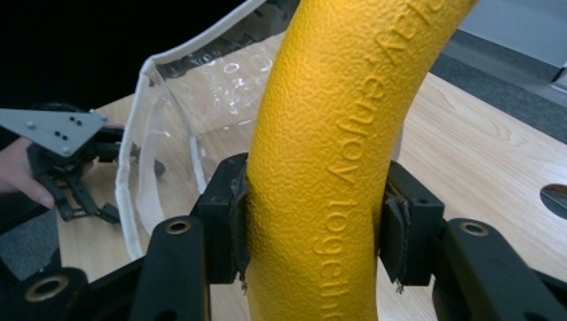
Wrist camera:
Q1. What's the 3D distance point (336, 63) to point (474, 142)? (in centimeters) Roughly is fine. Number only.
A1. 40

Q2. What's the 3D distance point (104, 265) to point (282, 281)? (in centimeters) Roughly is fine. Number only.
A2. 33

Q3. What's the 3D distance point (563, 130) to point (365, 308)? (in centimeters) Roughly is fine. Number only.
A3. 163

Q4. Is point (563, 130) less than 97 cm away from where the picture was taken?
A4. No

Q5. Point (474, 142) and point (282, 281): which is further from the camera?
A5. point (474, 142)

